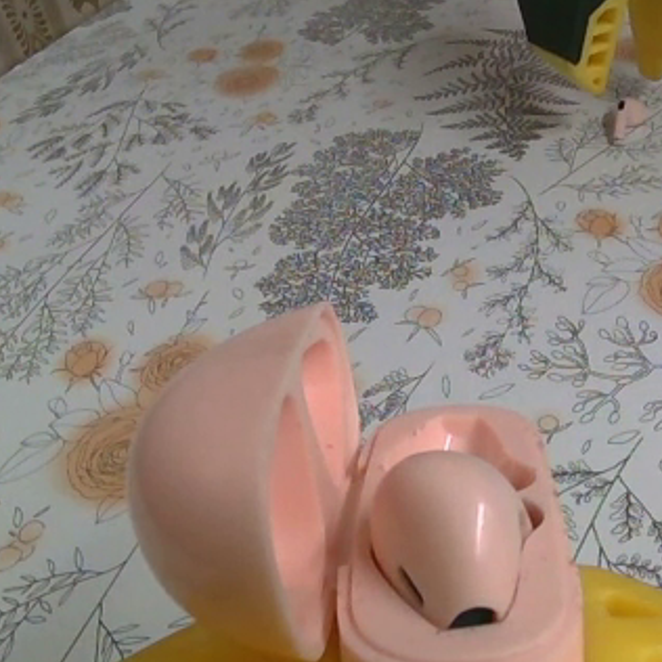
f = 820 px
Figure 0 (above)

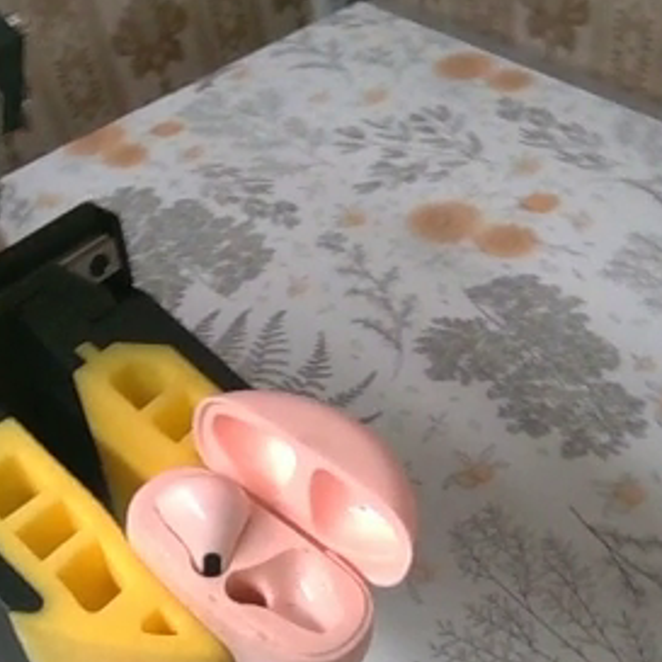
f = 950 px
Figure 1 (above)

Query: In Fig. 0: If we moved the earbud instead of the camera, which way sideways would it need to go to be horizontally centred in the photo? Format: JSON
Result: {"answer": "left"}
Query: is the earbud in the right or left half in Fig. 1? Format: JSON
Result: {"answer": "left"}
